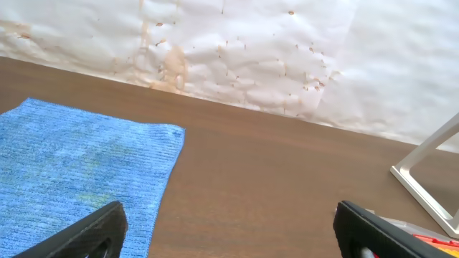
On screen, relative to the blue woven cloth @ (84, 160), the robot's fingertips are lower.
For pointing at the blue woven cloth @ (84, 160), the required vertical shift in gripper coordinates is down.
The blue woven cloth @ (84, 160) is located 311 mm from the end effector's fingertips.
